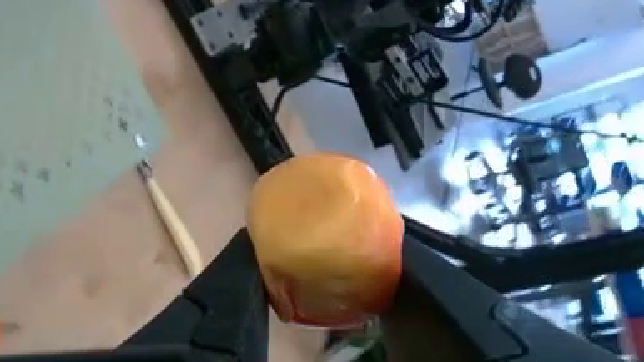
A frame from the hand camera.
How much further from the lens than pixel (x=379, y=236) is pixel (x=194, y=237)? Give it in mm. 460 mm
Quick one: depth of pixel (x=242, y=5)? Give it in mm. 729 mm
Report the depth value at pixel (x=571, y=0). Give it in mm. 4803 mm
distance from camera to pixel (x=256, y=247)? Give it in mm. 92 mm
Estimate the distance from the camera to pixel (x=164, y=232). Give it in mm. 514 mm
